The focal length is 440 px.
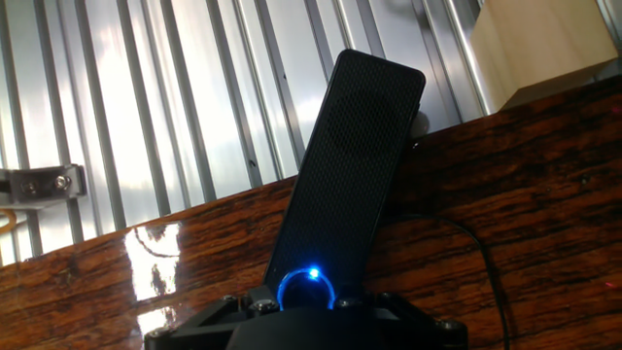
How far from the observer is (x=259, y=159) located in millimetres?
352

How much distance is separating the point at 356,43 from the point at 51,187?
10.88 inches

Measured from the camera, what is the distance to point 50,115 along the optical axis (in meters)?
0.390

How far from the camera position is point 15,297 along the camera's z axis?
1.217 feet

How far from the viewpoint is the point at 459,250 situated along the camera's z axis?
0.314 metres

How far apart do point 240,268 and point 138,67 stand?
19.5 centimetres

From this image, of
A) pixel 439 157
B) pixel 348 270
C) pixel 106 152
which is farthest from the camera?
pixel 106 152

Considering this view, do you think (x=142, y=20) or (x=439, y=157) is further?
(x=142, y=20)

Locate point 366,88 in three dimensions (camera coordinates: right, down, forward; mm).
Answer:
(33, -52, 277)

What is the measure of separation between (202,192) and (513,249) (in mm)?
238

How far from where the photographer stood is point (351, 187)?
0.894ft

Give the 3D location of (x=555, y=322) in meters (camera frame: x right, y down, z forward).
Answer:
(0.163, 0.102, 0.298)

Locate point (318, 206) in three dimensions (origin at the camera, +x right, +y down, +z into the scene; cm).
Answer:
(0.3, 2.2, 27.3)

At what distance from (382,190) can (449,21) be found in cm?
15.6

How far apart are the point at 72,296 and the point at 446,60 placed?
35.4cm

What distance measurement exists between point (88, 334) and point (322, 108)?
0.265m

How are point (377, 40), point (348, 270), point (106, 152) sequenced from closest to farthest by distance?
point (348, 270), point (377, 40), point (106, 152)

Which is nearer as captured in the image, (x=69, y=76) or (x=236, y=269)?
(x=236, y=269)

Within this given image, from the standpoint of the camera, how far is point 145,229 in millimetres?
358

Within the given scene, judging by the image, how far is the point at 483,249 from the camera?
0.311 metres

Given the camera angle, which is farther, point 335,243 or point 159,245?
point 159,245

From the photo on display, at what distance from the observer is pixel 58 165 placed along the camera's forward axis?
38.2cm

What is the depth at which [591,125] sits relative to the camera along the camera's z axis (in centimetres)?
30.9
